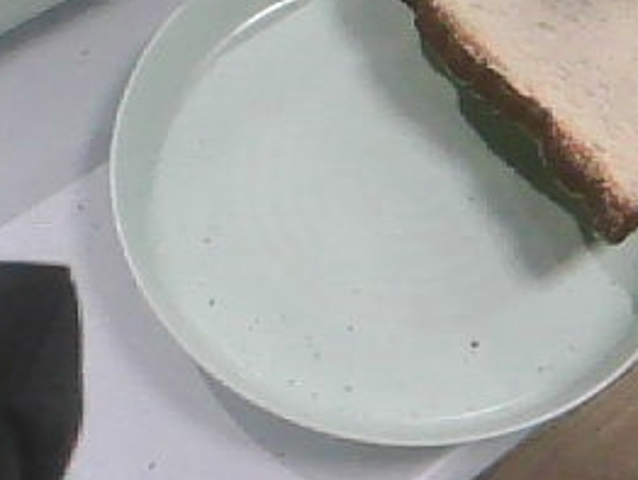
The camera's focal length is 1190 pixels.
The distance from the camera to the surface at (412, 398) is 35.6 centimeters.
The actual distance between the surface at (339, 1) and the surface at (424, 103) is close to 5.1 centimeters.
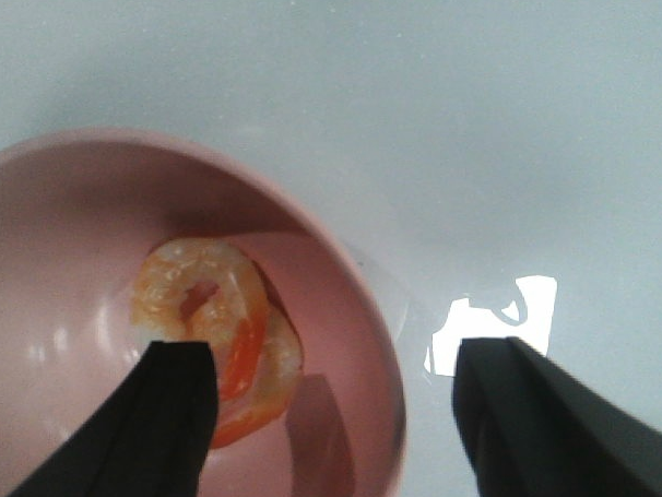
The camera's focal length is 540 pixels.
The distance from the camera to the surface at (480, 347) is 10.6 centimeters.
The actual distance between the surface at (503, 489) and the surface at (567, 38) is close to 13.0 centimeters.
